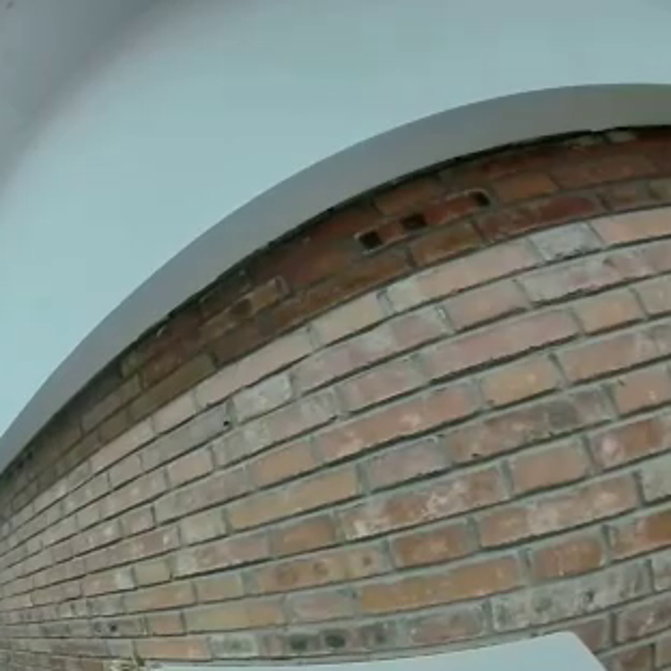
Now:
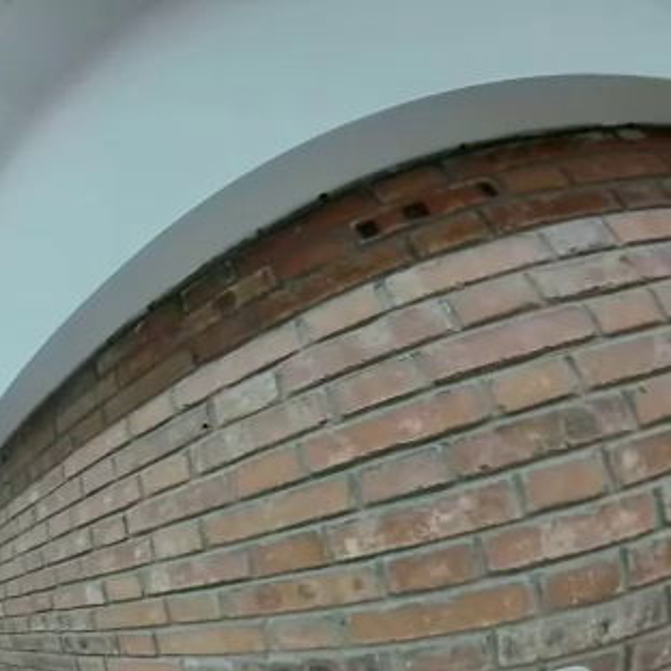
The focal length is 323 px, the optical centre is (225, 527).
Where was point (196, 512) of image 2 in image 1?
[220, 501]
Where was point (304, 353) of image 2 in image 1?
[315, 356]
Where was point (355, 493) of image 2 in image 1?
[363, 480]
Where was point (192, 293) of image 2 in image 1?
[210, 300]
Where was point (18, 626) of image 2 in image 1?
[46, 615]
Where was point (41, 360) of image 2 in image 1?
[70, 364]
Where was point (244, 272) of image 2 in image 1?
[258, 280]
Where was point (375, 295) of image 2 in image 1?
[378, 303]
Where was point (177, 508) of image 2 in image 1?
[201, 498]
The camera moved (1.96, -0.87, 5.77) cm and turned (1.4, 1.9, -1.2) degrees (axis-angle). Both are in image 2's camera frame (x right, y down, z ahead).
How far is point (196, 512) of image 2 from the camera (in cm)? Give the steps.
Same point in image 1: (220, 501)
Lens distortion: small
With the camera's turn undone = (220, 501) rotated by (-1.4, -1.9, 1.2) degrees = (210, 509)
Disparity in x = 210 − 196 = 14 px
Pixels from centre = 210 − 225 = -15 px
Depth = (focal length × move right − pixels from centre × move ahead) / disparity = (323 × 1.96 − (-15) × 5.77) / 14 = (633.08 − (-86.55)) / 14 = 719.63 / 14 = 51.4 cm
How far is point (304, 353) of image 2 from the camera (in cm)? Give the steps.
Same point in image 1: (315, 356)
Lens distortion: too large to triangulate
Estimated depth ≈ 40.6 cm
